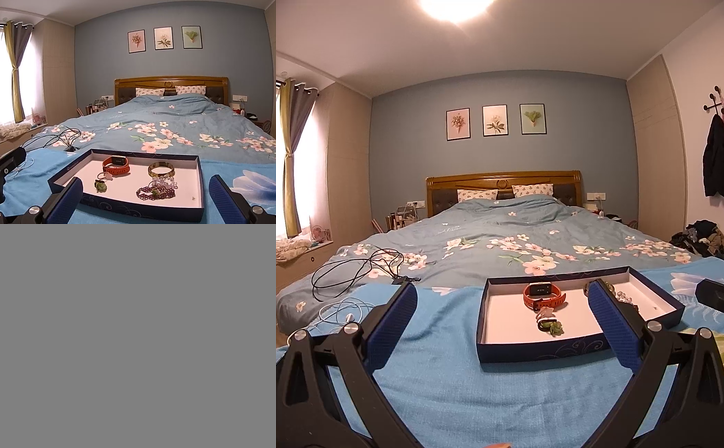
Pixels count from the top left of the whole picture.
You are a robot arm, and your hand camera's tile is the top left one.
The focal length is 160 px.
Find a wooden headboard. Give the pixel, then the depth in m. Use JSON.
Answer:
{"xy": [170, 83], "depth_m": 2.272}

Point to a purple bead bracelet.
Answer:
[155,192]

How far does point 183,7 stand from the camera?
2.071 m

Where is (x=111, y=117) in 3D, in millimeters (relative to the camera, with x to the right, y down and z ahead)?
(-225, 43, 1316)

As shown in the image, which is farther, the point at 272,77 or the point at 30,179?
the point at 272,77

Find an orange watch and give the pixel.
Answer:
[115, 165]

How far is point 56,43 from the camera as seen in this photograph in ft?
7.757

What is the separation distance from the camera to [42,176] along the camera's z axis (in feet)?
1.048

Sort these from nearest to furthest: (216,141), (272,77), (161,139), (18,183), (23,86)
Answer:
(18,183), (161,139), (216,141), (272,77), (23,86)

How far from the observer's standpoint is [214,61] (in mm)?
2076

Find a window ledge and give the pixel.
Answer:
[21,137]

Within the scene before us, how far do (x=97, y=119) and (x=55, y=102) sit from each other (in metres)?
1.589

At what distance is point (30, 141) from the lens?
890 millimetres

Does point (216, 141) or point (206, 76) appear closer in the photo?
point (216, 141)

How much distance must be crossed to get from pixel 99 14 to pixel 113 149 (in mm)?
2842

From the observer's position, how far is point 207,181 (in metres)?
0.277

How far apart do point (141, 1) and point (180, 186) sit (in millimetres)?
2768

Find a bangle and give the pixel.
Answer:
(160, 169)

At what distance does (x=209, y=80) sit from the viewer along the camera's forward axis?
208.3cm

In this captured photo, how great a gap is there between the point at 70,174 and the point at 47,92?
8.004 ft

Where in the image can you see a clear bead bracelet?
[164, 182]

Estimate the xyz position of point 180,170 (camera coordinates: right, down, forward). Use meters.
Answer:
(0.099, 0.136, 0.335)

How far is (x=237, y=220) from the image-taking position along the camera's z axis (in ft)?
0.180
